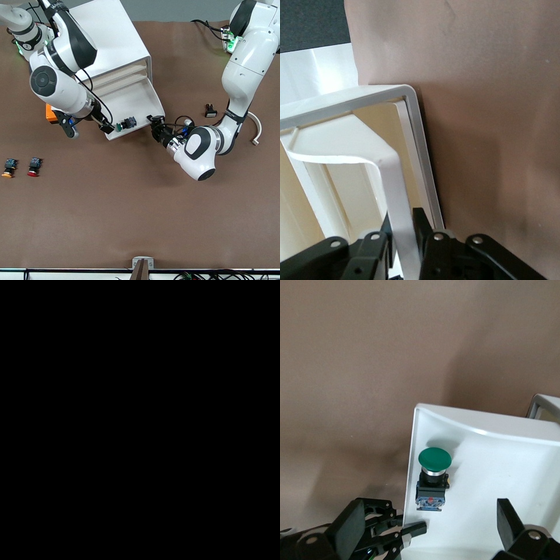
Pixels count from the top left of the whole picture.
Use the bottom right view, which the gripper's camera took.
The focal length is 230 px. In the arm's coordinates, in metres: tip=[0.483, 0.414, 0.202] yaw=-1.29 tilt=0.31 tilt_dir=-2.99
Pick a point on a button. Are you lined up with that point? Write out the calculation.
Button: pixel (432, 477)
Where the gripper would land: (438, 437)
Gap right in the image ≈ -0.006 m
Gap up in the image ≈ -0.037 m
Image right, in the arm's axes = (cos(yaw), sin(yaw)) = (cos(-1.29), sin(-1.29)) = (0.277, -0.961)
Image up, in the arm's axes = (-sin(yaw), cos(yaw)) = (0.961, 0.277)
Move = gap right * image right + gap up * image up = -0.006 * (0.277, -0.961) + (-0.037) * (0.961, 0.277) = (-0.037, -0.004) m
Goal = tip + move = (0.483, 0.414) + (-0.037, -0.004) = (0.446, 0.410) m
Length of the move = sqrt((-0.037)^2 + (-0.004)^2) = 0.037 m
Lined up (within 0.02 m)? 0.037 >= 0.02, so no
